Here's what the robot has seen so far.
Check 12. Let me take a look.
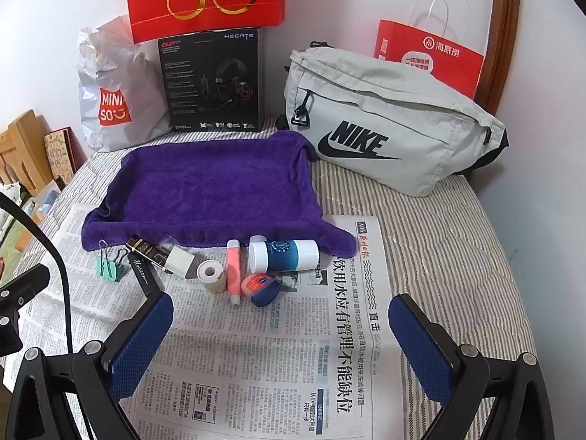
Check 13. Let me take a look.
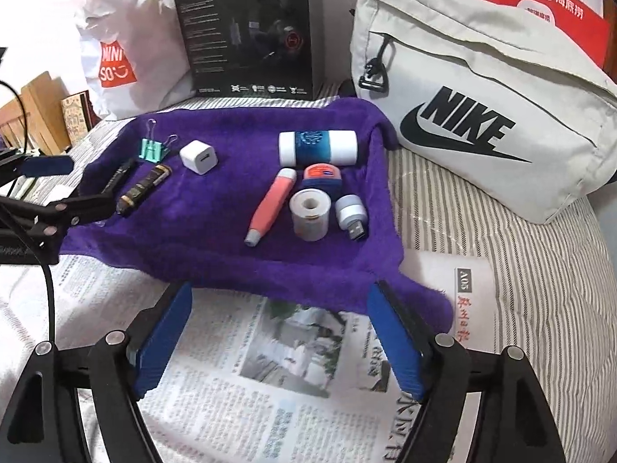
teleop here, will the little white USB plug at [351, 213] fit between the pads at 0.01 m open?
no
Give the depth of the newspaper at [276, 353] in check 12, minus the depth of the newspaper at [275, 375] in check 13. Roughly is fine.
0.08 m
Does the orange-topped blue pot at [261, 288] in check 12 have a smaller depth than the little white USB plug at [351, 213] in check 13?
no
